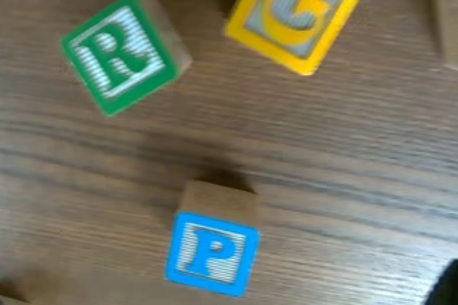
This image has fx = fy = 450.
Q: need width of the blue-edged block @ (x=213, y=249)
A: Around 30 mm.
